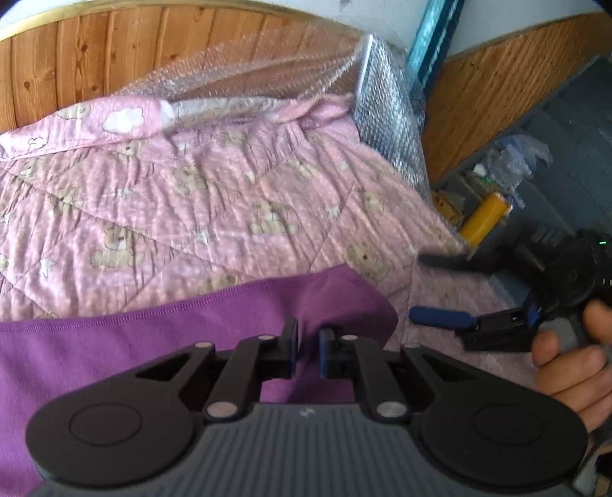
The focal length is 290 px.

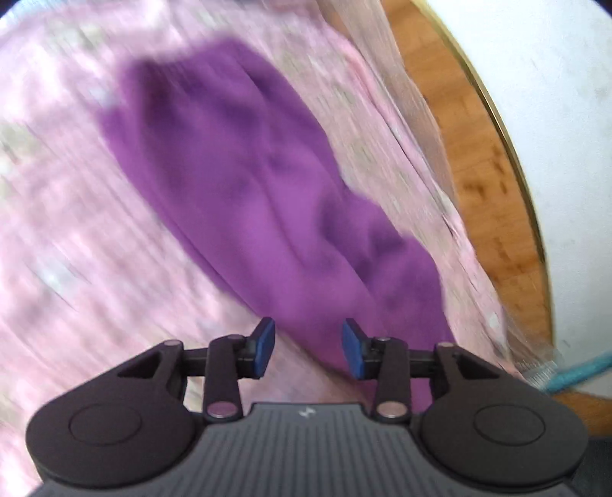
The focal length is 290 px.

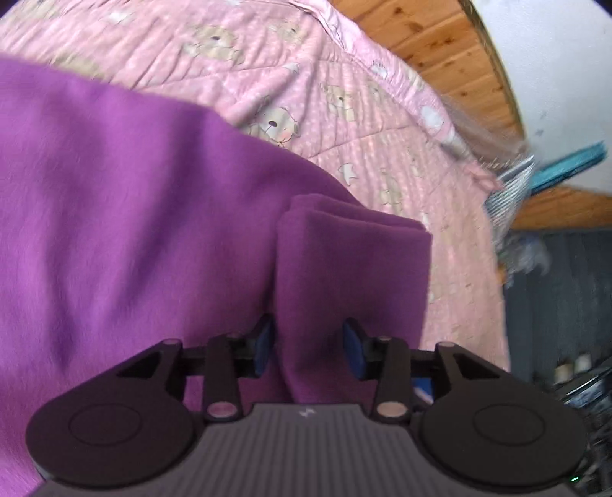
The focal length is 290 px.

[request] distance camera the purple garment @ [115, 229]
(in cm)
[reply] About 10 cm
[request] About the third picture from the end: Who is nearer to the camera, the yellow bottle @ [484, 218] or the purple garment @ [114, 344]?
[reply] The purple garment
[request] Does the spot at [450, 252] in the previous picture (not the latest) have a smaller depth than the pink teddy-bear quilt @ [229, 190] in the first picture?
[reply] No
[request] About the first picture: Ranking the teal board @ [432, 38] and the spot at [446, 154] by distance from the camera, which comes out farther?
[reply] The spot at [446, 154]
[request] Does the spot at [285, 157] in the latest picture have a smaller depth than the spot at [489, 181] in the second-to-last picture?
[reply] Yes
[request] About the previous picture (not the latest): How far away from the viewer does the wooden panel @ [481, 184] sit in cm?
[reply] About 54 cm
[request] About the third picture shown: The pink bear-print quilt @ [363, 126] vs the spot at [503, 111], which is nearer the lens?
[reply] The pink bear-print quilt @ [363, 126]
